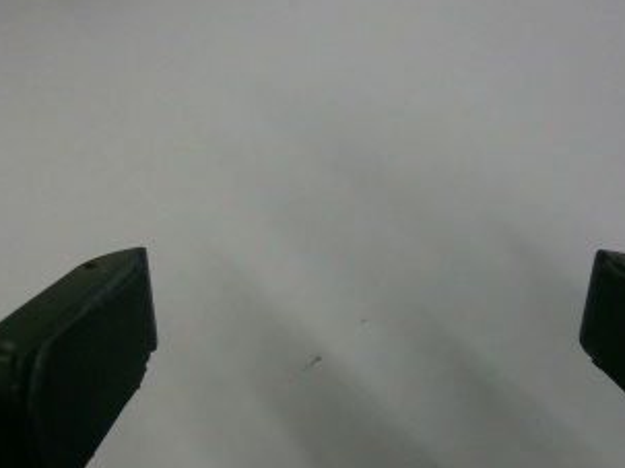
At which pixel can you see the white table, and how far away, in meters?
[326,124], 0.163 meters

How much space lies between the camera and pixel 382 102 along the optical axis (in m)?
0.165

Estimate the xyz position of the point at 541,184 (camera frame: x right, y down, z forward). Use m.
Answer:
(0.075, -0.016, 0.144)

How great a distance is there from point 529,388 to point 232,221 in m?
0.102

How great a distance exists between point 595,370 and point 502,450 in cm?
3.4

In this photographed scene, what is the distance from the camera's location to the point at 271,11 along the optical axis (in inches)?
7.54

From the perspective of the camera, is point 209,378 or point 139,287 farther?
point 209,378

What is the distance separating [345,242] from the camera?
0.143 meters

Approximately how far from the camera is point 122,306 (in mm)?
76

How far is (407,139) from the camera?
0.514 feet

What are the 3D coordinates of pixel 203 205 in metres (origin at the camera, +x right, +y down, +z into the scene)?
(-0.037, -0.010, 0.154)

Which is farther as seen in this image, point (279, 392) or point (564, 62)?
point (564, 62)

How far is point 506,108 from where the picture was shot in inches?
6.21

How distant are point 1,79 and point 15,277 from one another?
0.094m

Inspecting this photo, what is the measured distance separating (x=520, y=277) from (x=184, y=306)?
10.3 centimetres

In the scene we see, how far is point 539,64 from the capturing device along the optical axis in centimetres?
16.4

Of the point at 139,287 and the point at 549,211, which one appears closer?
the point at 139,287

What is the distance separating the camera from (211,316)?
137 millimetres
